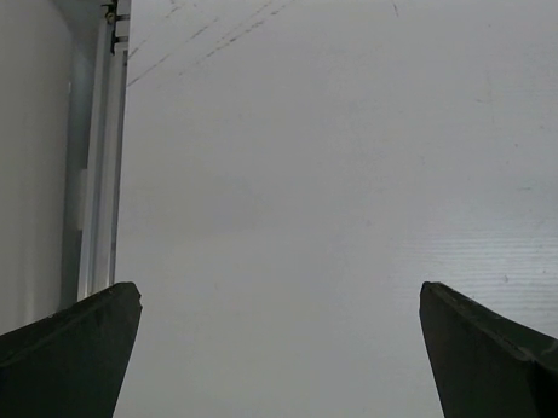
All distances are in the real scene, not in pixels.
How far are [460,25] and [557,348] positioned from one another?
47.7cm

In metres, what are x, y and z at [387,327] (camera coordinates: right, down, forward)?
(0.098, 0.107, 0.415)

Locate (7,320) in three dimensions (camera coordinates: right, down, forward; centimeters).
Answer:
(-24.9, 10.3, 43.3)

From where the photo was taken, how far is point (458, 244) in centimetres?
42.8

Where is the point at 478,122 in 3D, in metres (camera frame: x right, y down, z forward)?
(0.194, -0.084, 0.459)

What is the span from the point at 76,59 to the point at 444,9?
0.44 metres

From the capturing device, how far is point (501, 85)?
18.37 inches

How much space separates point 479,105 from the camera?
0.46m

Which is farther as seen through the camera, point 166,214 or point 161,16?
point 161,16

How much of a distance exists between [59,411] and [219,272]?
348 millimetres

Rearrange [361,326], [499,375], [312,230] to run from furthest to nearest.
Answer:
[312,230], [361,326], [499,375]

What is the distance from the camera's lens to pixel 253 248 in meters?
0.45

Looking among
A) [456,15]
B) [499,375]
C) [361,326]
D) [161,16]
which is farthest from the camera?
[161,16]

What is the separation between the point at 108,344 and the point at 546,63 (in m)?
0.49

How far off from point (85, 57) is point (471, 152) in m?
0.47

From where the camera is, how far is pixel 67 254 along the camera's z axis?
531mm

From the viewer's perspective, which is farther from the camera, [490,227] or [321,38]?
[321,38]

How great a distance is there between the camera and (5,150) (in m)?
0.46

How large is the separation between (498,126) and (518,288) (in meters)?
0.16

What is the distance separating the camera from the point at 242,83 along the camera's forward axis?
0.50 metres

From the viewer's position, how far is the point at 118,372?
0.13m

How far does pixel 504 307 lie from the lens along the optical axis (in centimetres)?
40.6
